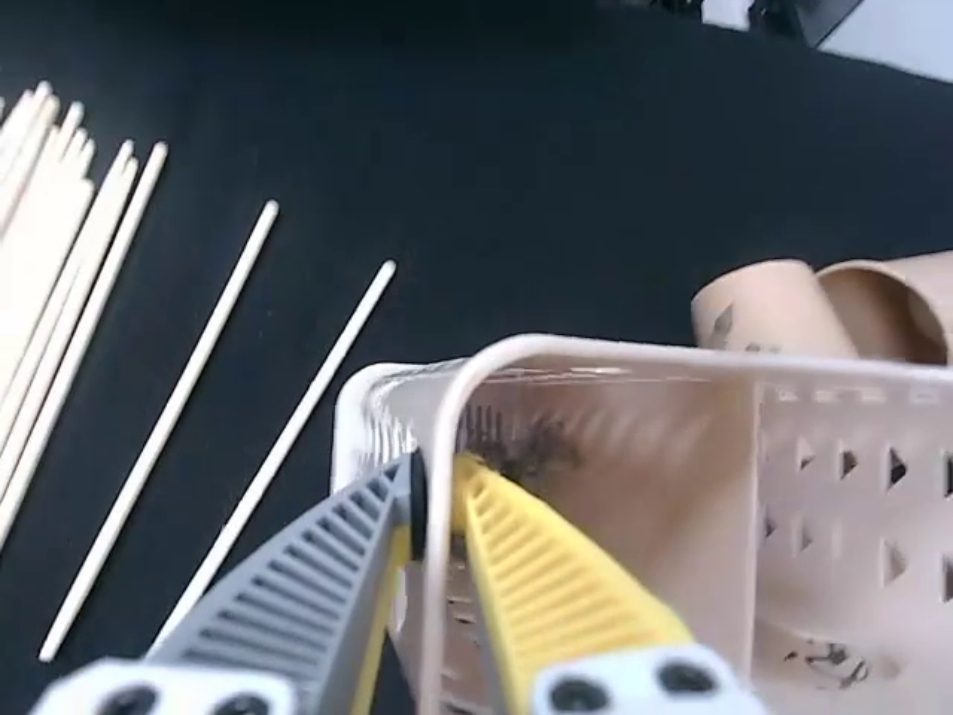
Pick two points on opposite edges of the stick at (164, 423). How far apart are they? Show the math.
Physical size ≈ 18.9 cm
Opposite edges: (44, 660), (276, 205)
Size in the image = √((276 - 44)² + (660 - 205)²) = 511 px
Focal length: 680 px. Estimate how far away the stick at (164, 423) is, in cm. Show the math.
Depth = focal length · physical size / size in the image = 680 · 18.9 / 511 = 25.2 cm
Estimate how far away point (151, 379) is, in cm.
26.3
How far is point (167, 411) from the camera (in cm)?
25.9
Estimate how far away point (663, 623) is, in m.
0.083
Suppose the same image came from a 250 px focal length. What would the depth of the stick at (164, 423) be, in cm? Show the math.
Depth = focal length · physical size / size in the image = 250 · 18.9 / 511 = 9.2 cm
